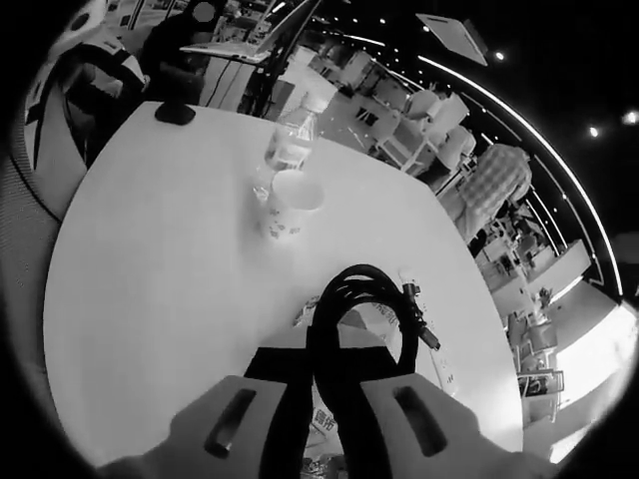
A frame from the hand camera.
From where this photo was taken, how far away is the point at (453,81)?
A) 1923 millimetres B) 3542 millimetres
B) 3542 millimetres
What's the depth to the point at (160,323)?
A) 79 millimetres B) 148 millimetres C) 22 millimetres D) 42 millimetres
B) 148 millimetres
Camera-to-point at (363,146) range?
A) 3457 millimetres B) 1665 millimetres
A) 3457 millimetres
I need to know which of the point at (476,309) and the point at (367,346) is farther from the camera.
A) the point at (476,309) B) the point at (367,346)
A) the point at (476,309)
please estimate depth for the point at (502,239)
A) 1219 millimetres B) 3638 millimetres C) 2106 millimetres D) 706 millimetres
C) 2106 millimetres
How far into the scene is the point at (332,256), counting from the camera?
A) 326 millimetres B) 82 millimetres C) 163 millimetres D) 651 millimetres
A) 326 millimetres
